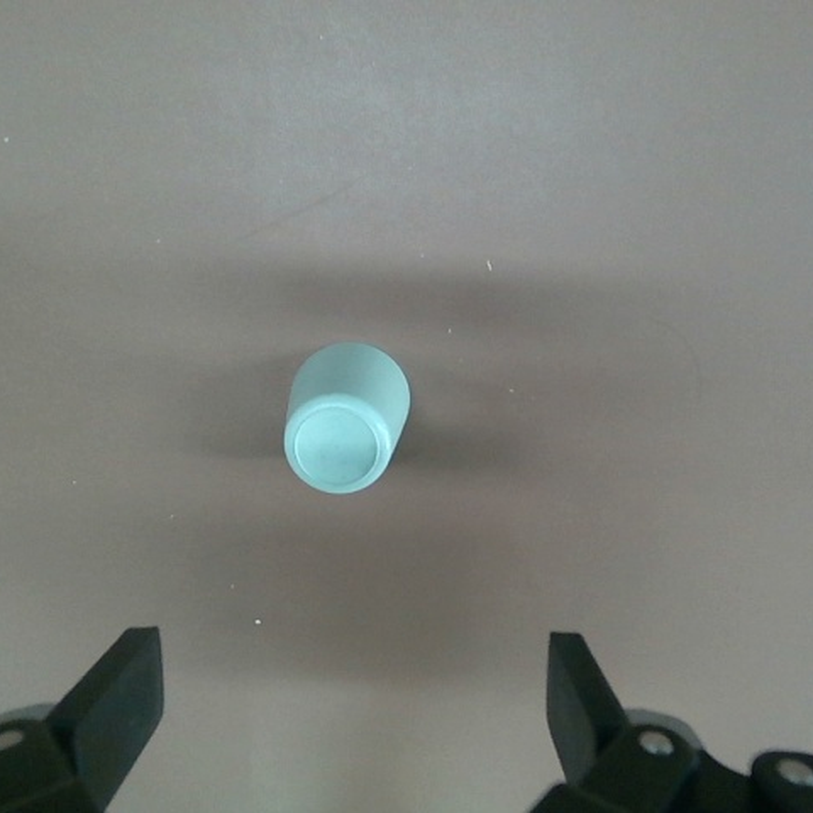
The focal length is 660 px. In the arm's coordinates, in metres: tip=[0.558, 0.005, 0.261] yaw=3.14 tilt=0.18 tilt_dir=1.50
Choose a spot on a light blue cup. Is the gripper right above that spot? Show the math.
Light blue cup: at (351, 390)
Where the gripper would land: (384, 425)
Offset right in the image ~ -0.017 m
Offset up in the image ~ 0.016 m
Image right, in the arm's axes = (cos(yaw), sin(yaw)) = (cos(3.14), sin(3.14)) = (-1.000, 0.002)
Image up, in the arm's axes = (-sin(yaw), cos(yaw)) = (-0.002, -1.000)
Move = offset right * image right + offset up * image up = -0.017 * (-1.000, 0.002) + 0.016 * (-0.002, -1.000) = (0.017, -0.016) m
Target = tip + move = (0.558, 0.005) + (0.017, -0.016) = (0.575, -0.011) m
Distance to move = sqrt(0.017**2 + (-0.016)**2) = 0.023 m
Lined up (within 0.02 m)? 0.023 >= 0.02, so no
